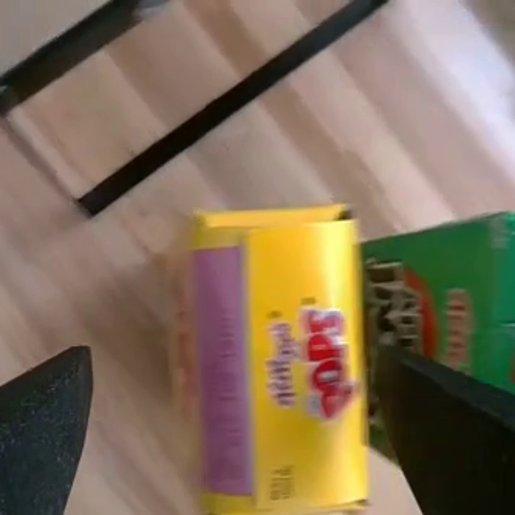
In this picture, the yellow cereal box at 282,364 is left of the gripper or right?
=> right
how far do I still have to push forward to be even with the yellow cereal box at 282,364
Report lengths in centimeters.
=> 1.2 centimeters
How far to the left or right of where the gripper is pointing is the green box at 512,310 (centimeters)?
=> right: 6.5 centimeters
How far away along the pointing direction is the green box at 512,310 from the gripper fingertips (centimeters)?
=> 1.2 centimeters
